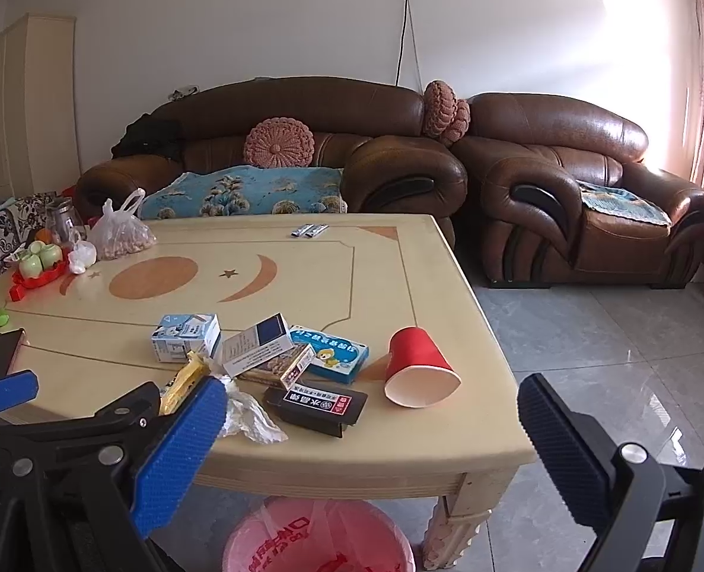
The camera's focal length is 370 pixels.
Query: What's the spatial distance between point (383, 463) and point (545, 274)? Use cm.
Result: 146
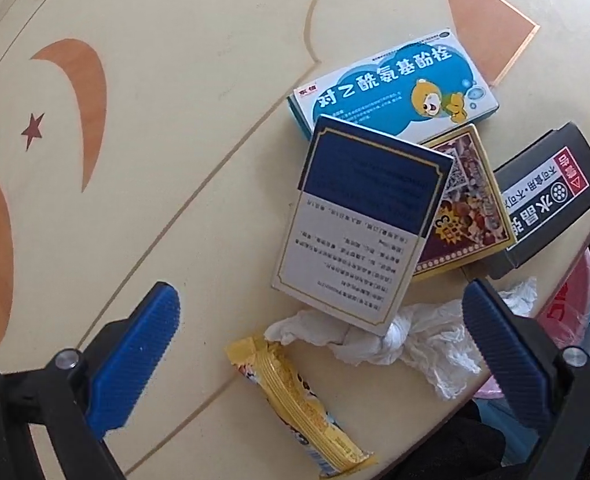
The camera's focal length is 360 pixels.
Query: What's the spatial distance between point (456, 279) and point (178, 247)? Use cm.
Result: 18
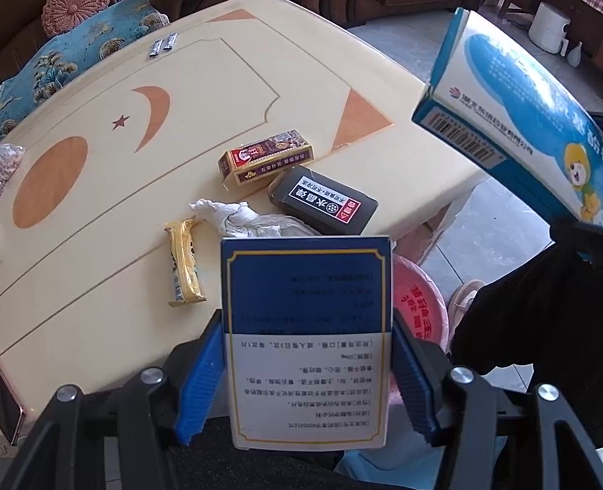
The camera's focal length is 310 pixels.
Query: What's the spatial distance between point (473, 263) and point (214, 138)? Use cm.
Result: 72
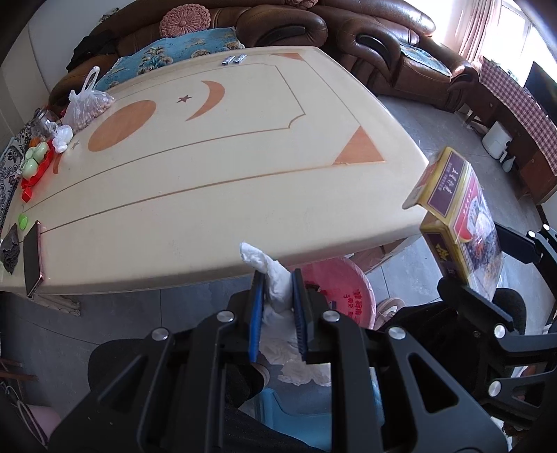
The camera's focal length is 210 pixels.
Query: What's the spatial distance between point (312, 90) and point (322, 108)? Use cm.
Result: 8
